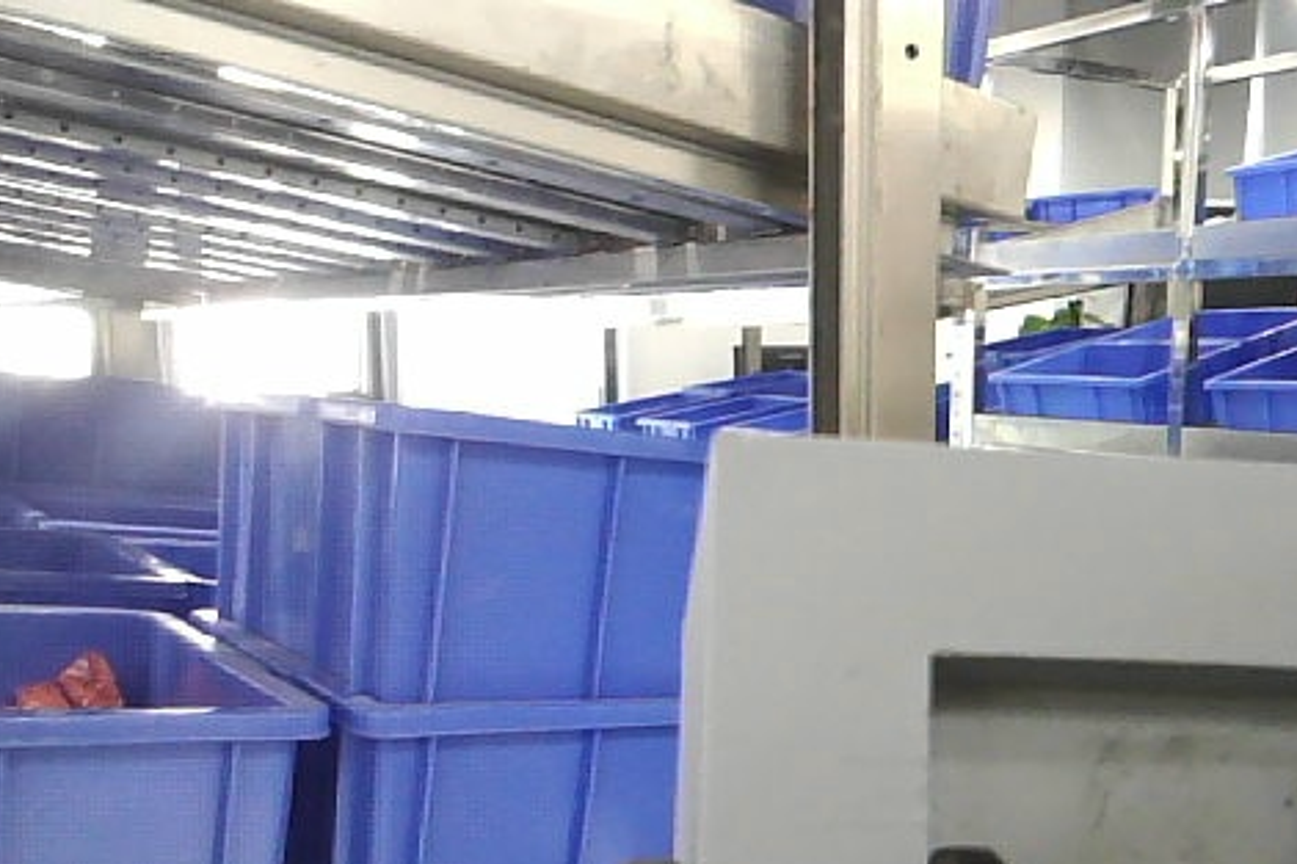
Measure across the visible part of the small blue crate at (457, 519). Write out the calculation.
Physical span ~ 15.7 cm
Endpoints: (438, 698), (469, 416)
Span in the image = sqrt((469 - 438)**2 + (698 - 416)**2) = 284 px
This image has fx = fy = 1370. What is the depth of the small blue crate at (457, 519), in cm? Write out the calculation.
Distance = focal length * physical span / span in the image = 1370 * 15.7 / 284 = 75.7 cm
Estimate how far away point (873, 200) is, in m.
0.839
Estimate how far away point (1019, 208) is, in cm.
101.9
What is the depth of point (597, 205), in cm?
110.3
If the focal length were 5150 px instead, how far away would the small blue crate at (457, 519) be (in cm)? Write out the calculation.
Distance = focal length * physical span / span in the image = 5150 * 15.7 / 284 = 284.7 cm
